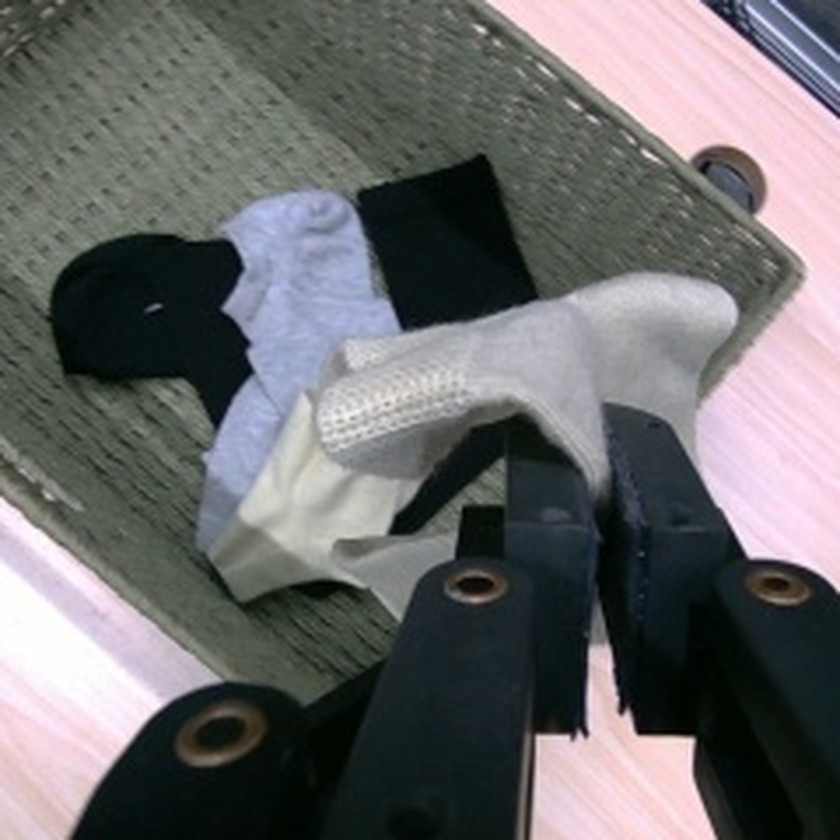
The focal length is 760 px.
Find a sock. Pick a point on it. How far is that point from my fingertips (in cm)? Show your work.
Where the fingertips would meet: at (576, 463), depth ≈ 11.2 cm
Sock: at (138, 323), depth ≈ 36.9 cm
Ahead = object depth − fingertip depth = 36.9 − 11.2 = 25.7 cm
Right of the fingertips ≈ -19.3 cm
Down from the fingertips ≈ -5.3 cm
Distance = √(ahead² + right² + down²) = √(25.7² + (-19.3)² + (-5.3)²) = 32.6 cm
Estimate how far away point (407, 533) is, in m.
0.375
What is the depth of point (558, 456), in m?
0.098
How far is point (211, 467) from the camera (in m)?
0.353
